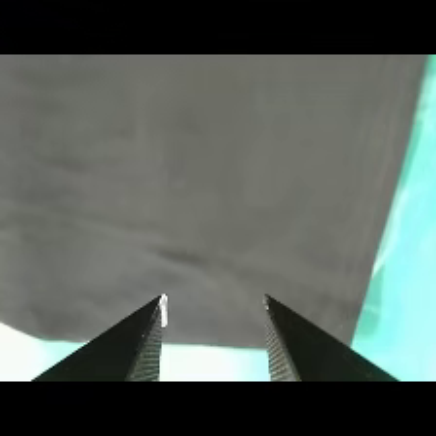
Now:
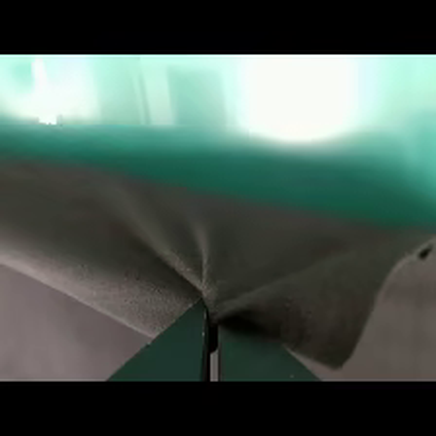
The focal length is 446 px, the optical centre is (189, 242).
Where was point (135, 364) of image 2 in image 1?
on the gripper
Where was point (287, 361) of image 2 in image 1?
on the gripper
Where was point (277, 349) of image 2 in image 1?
on the gripper
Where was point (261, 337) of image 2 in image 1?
on the gripper
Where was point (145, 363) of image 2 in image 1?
on the gripper
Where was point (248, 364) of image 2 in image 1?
on the gripper
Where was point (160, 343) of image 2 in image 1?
on the gripper
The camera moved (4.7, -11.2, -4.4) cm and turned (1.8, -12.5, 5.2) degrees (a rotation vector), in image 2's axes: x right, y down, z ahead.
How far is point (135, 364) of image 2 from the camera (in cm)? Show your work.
Same point in image 1: it moves with the camera, so can't triangulate
Estimated depth ≈ 11.1 cm
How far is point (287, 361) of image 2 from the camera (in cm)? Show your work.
Same point in image 1: it moves with the camera, so can't triangulate
Estimated depth ≈ 11.2 cm
